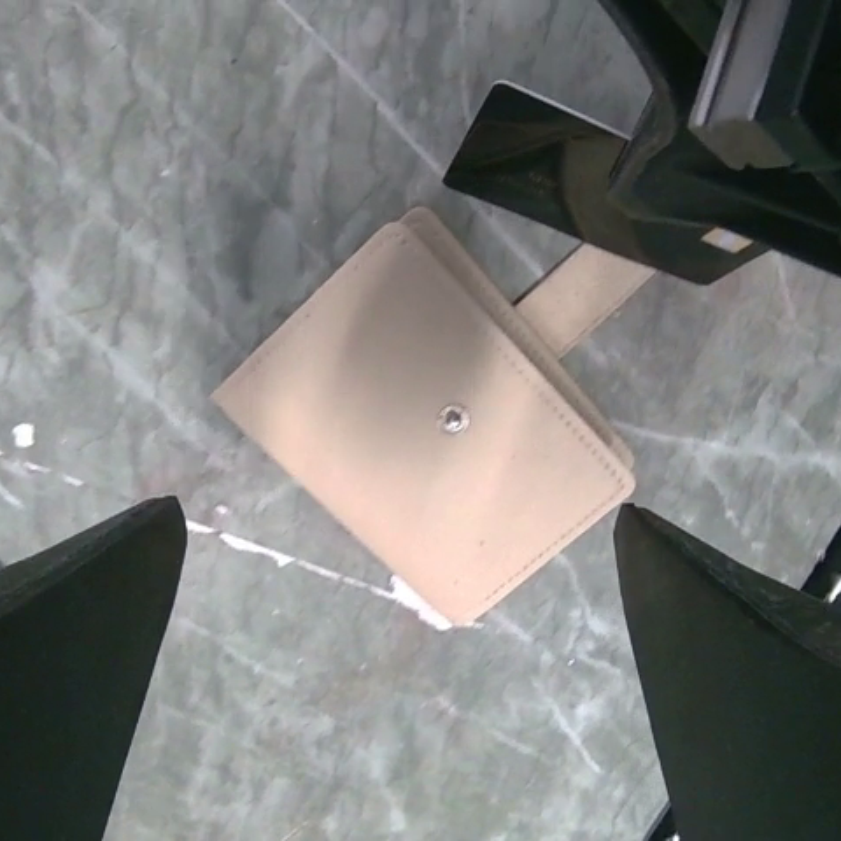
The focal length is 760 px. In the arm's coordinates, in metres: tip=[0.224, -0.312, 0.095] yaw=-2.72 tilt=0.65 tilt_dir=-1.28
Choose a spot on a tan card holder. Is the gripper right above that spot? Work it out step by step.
Tan card holder: at (407, 398)
Spot straight below the gripper: (384, 430)
Error right in the image ~ 0.006 m
Error up in the image ~ 0.009 m
Image right, in the arm's axes = (cos(yaw), sin(yaw)) = (cos(-2.72), sin(-2.72)) = (-0.912, -0.409)
Image up, in the arm's axes = (-sin(yaw), cos(yaw)) = (0.409, -0.912)
Move = error right * image right + error up * image up = 0.006 * (-0.912, -0.409) + 0.009 * (0.409, -0.912) = (-0.002, -0.011) m
Target = tip + move = (0.224, -0.312) + (-0.002, -0.011) = (0.222, -0.323) m
Length of the move = sqrt((-0.002)**2 + (-0.011)**2) = 0.011 m
Lined up (within 0.02 m)? 0.011 < 0.02, so yes
